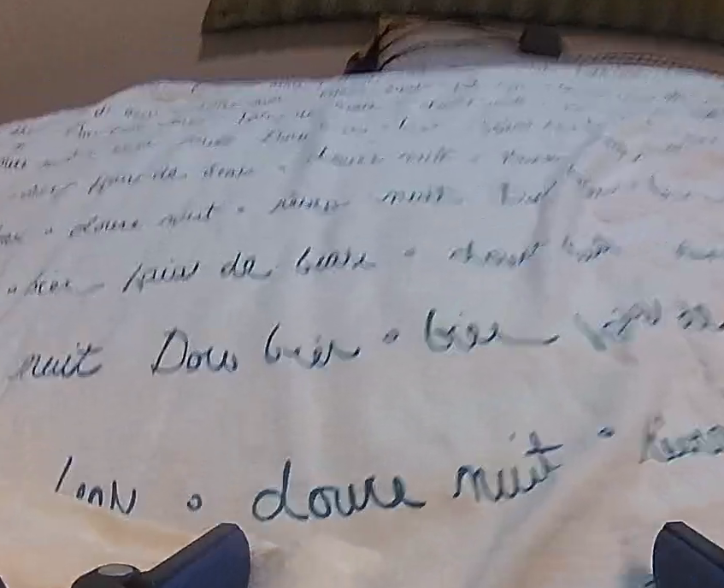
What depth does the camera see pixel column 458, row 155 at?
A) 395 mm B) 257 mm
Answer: A
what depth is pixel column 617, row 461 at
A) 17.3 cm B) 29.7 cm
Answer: A
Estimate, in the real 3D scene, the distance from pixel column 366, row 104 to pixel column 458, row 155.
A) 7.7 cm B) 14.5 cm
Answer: B
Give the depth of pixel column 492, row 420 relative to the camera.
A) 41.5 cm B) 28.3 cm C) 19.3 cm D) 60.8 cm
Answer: C
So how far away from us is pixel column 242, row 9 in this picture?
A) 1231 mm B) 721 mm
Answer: A
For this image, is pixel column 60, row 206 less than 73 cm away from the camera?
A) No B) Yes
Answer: B
